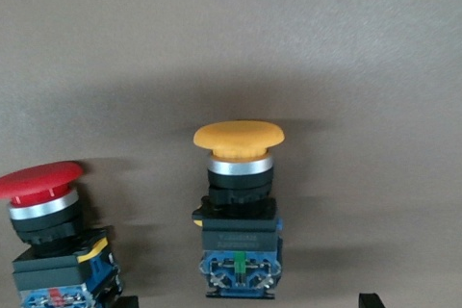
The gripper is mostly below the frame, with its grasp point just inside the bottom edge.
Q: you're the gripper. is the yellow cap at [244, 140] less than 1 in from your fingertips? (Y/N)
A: N
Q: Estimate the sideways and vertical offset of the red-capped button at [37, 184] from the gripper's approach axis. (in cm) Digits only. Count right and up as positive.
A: [-9.5, 5.1]
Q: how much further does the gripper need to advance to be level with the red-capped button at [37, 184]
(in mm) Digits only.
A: 9
